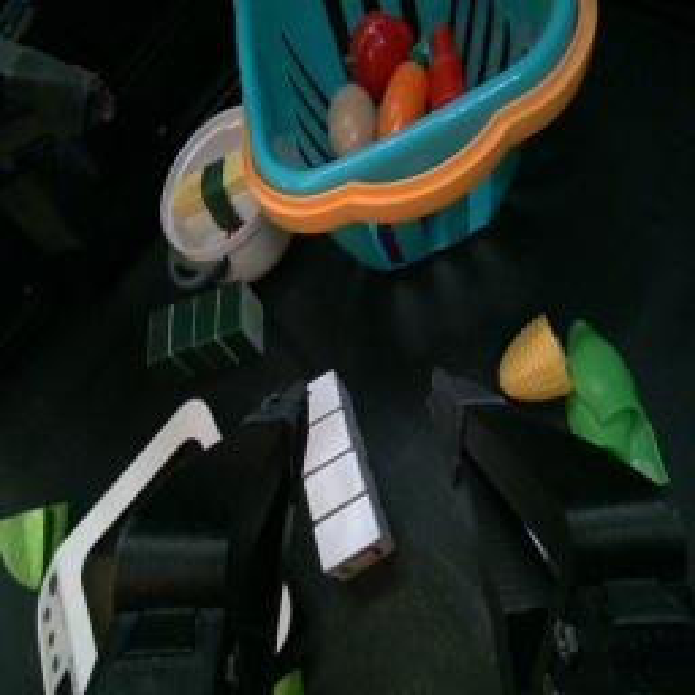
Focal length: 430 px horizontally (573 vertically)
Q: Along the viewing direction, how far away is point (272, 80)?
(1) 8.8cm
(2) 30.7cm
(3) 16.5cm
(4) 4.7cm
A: 2
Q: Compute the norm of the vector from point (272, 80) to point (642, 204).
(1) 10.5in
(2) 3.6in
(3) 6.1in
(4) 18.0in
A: 1
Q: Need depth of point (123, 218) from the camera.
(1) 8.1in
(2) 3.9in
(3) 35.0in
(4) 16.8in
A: 4
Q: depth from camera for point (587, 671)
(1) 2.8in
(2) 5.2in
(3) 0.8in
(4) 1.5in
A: 1
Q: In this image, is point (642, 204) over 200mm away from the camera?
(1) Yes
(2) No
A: 1
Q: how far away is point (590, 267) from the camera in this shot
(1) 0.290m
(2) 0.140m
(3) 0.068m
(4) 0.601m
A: 1
